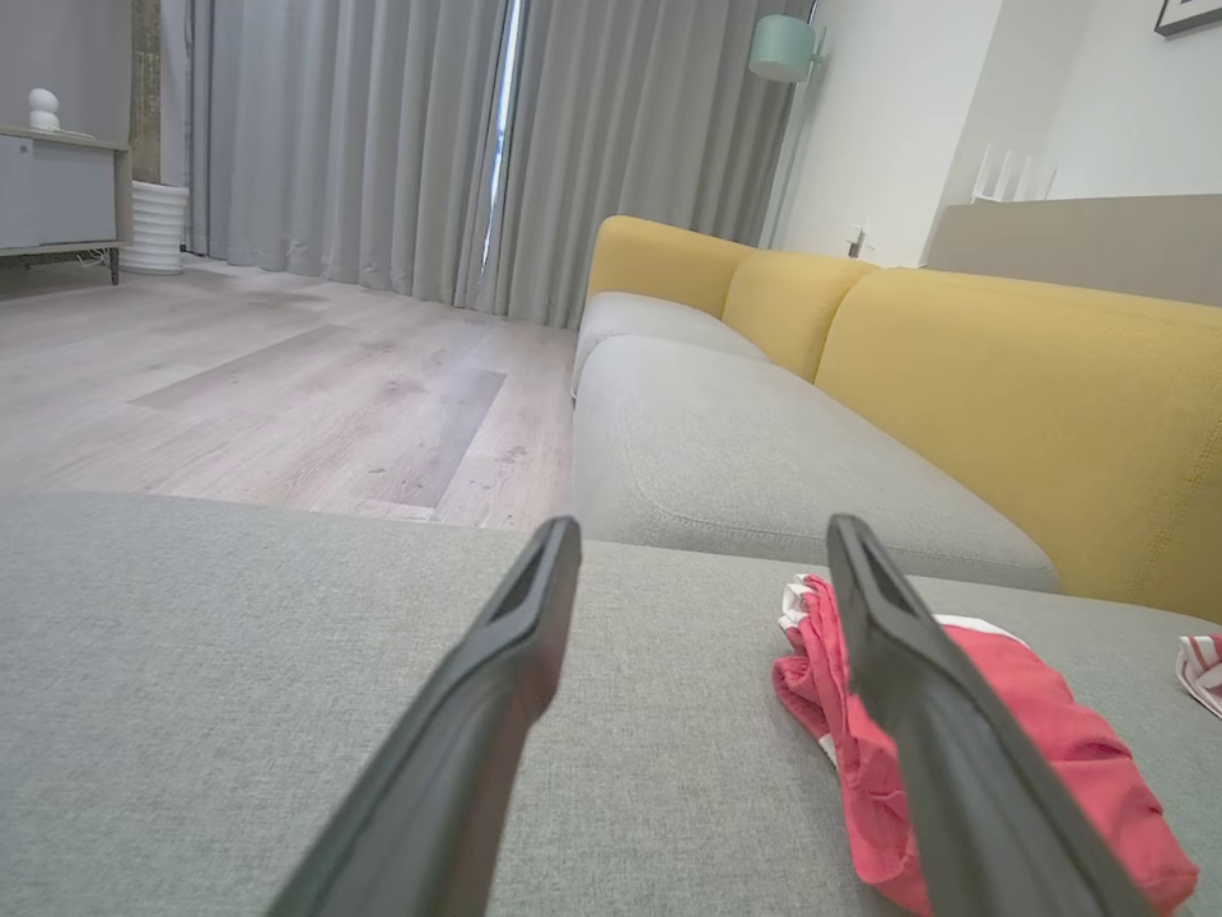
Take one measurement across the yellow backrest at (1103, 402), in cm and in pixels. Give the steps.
Actual size ≈ 40.5 cm
Edges: (1061, 578), (1129, 296)
Size in pixels = sqrt((1129 - 1061)^2 + (578 - 296)^2) = 290 px
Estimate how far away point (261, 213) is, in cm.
312.8
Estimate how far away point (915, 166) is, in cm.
196.7
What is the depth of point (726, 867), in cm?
21.4
